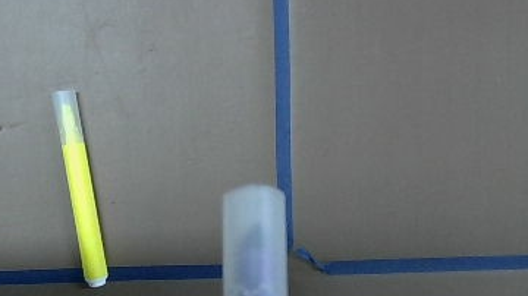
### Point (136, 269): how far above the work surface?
Approx. 0 mm.

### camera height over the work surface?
Approx. 461 mm.

